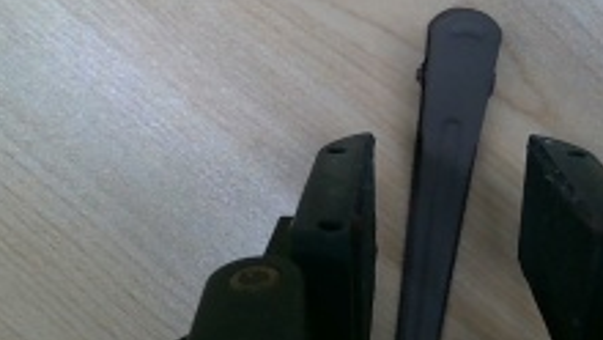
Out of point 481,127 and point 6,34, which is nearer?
point 481,127

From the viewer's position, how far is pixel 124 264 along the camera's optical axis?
0.421 ft

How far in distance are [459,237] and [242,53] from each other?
0.182ft

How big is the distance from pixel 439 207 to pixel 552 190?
0.109ft

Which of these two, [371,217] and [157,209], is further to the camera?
[157,209]

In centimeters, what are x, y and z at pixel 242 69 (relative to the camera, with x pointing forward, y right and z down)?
(12.0, -1.1, -2.0)

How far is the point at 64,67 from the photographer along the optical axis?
0.127 metres

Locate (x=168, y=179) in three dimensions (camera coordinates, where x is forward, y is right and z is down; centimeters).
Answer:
(12.5, -2.6, 0.2)

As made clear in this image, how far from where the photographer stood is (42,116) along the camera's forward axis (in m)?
0.129

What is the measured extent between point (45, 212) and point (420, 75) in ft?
0.264

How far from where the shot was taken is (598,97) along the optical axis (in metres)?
0.107

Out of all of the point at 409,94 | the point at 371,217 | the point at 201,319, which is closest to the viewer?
the point at 201,319

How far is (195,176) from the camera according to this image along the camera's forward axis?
12.4 cm

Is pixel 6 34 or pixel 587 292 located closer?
pixel 587 292

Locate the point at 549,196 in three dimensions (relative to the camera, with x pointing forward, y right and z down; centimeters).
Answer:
(8.1, 3.5, 0.4)

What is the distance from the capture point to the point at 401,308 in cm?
11.7

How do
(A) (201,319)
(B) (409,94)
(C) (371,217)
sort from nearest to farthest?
1. (A) (201,319)
2. (C) (371,217)
3. (B) (409,94)

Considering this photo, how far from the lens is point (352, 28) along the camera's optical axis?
11.5cm

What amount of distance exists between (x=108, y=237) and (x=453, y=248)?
7.0 centimetres

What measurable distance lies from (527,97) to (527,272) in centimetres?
3.8

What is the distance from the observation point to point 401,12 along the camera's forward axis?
0.113m

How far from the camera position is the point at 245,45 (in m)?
0.120
